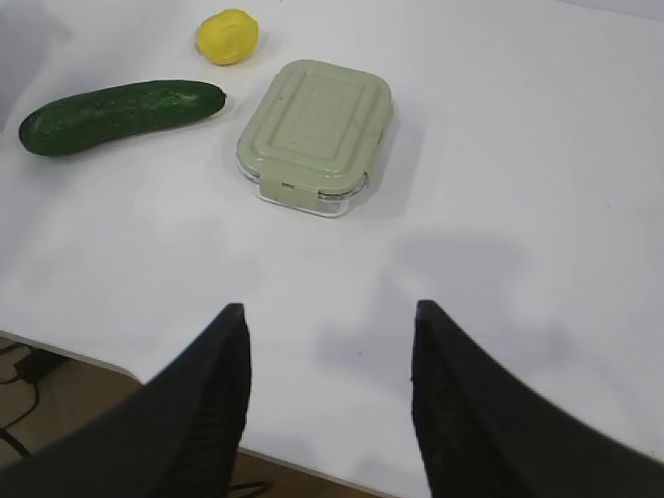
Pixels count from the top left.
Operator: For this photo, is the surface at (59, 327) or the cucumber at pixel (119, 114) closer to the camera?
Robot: It's the surface at (59, 327).
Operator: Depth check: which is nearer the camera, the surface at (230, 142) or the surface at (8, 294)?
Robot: I'd say the surface at (8, 294).
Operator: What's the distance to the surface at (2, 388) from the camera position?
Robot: 43.3 inches, roughly.
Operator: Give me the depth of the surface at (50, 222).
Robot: The surface at (50, 222) sits about 16.0 inches away.
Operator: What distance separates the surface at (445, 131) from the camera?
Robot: It's roughly 19.0 inches from the lens.
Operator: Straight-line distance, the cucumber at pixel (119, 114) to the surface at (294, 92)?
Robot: The distance is about 5.8 inches.
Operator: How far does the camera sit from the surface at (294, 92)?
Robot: The camera is 16.4 inches from the surface at (294, 92).
